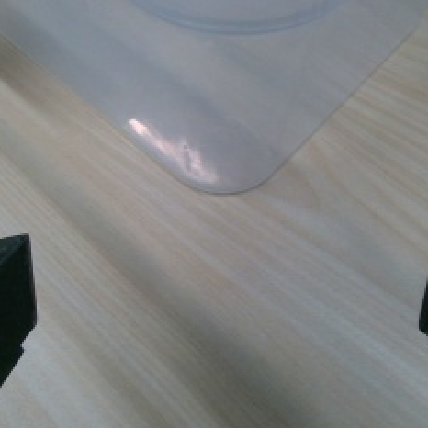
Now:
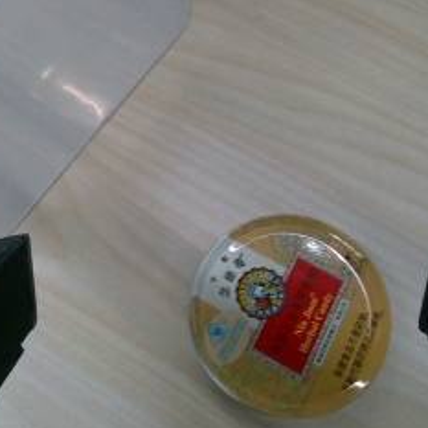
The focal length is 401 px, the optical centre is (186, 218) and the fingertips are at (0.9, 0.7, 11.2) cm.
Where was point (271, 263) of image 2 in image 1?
out of view
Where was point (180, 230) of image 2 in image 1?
out of view
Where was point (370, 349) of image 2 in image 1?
out of view
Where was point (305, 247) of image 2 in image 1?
out of view
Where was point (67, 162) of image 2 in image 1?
[314, 126]
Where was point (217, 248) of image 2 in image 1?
out of view
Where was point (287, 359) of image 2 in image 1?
out of view
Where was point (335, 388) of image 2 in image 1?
out of view
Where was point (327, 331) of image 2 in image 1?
out of view
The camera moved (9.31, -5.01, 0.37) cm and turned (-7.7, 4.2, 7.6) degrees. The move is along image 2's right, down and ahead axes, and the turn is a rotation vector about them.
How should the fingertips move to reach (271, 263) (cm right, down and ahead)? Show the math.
Same point in image 1: out of view, so can't triangulate
Depth by eye ≈ 14.4 cm
Right of the camera = (x − centre x) × depth / focal length = (271 − 186) × 14.4 / 401 = 3.1 cm
Down from the camera = (y − centre y) × depth / focal length = (263 − 218) × 14.4 / 401 = 1.6 cm
Offset = (right, down, depth) − fingertips = (3.1, 1.6, 14.4) − (0.9, 0.7, 11.2) = (2.2, 0.9, 3.2) cm
Is that point where the fingertips would close? no
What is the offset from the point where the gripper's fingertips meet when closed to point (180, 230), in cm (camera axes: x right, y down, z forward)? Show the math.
Same point in image 1: out of view, so can't triangulate
Depth by eye ≈ 17.2 cm
Right of the camera = (x − centre x) × depth / focal length = (180 − 186) × 17.2 / 401 = -0.3 cm
Down from the camera = (y − centre y) × depth / focal length = (230 − 218) × 17.2 / 401 = 0.5 cm
Offset = (right, down, depth) − fingertips = (-0.3, 0.5, 17.2) − (0.9, 0.7, 11.2) = (-1.2, -0.2, 6.0) cm
Is that point where the fingertips would close? no
